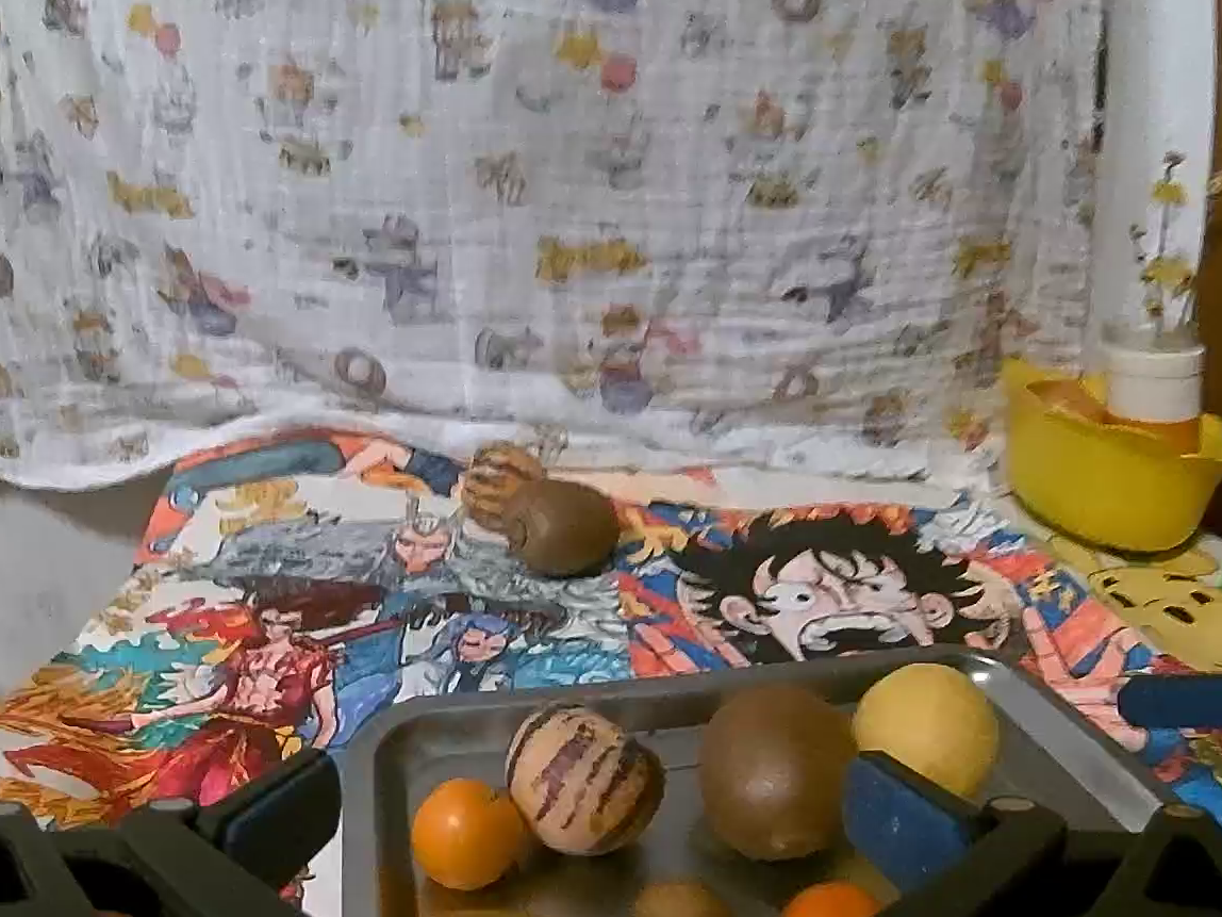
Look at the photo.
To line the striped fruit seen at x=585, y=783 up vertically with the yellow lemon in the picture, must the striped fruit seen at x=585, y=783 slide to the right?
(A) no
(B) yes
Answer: B
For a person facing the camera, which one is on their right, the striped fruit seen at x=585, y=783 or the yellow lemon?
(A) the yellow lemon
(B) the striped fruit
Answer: B
